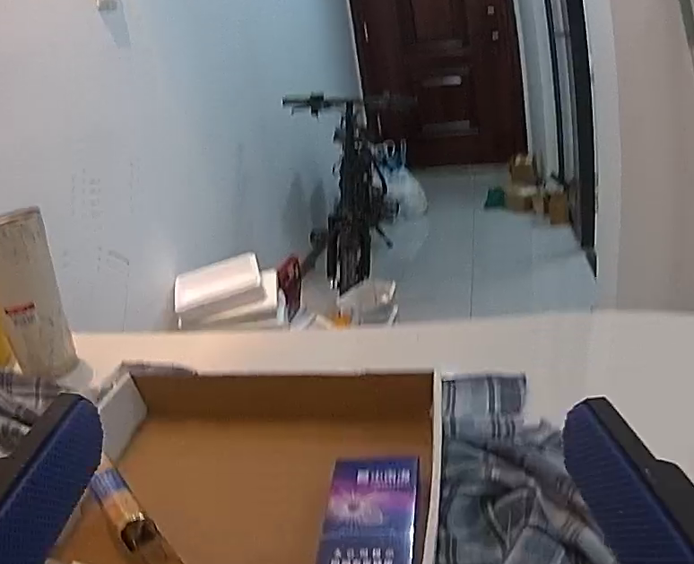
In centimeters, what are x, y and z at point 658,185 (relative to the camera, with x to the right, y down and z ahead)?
(83.5, -24.4, 129.0)

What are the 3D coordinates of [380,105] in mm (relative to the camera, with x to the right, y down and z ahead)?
(128, -655, 1980)

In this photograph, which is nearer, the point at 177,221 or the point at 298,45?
the point at 177,221

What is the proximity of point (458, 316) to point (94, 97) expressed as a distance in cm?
150.6

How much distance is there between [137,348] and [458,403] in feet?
1.126

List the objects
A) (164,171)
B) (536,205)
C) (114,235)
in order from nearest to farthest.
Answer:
(114,235) → (164,171) → (536,205)

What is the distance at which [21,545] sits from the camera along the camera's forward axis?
72 mm

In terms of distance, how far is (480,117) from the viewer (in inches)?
153.30

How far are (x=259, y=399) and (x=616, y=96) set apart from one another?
1273 millimetres

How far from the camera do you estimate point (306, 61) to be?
277.5cm

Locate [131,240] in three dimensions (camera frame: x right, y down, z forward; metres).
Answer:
(-0.561, -0.102, 1.359)

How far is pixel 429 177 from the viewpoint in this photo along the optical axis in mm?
4029

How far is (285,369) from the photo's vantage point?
0.493 metres

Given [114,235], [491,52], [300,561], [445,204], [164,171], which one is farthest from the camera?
[491,52]

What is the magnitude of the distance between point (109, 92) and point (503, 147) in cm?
326.1

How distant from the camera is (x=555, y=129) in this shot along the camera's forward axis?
2.942 m

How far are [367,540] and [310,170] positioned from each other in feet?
8.674

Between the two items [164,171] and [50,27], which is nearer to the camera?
[50,27]

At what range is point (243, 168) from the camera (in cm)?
203.3

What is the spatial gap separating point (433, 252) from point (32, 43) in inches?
83.88

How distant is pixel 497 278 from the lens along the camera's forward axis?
92.75 inches

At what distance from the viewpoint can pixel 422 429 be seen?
14.31 inches

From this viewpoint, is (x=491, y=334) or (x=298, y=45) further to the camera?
(x=298, y=45)
